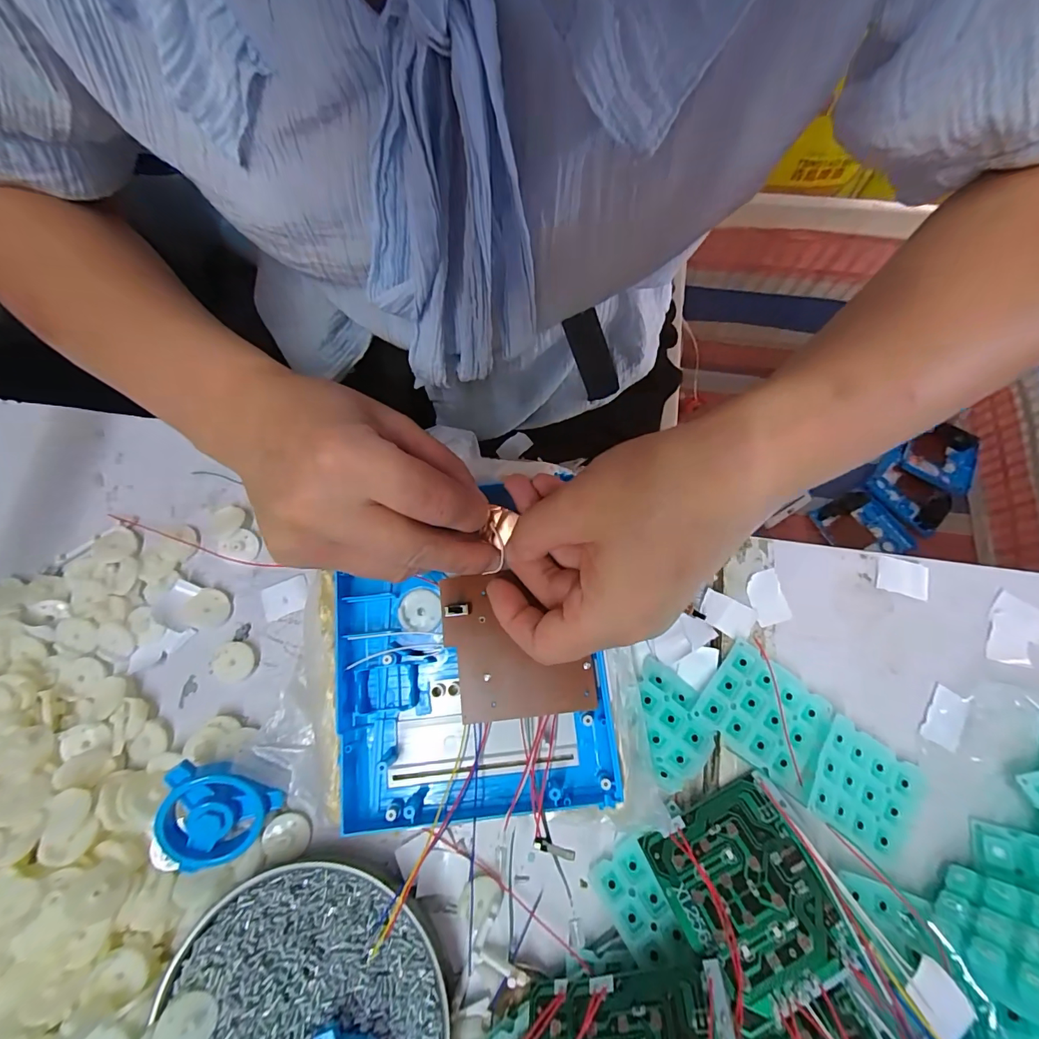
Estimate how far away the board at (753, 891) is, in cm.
20.4
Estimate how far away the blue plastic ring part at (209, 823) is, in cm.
22.9
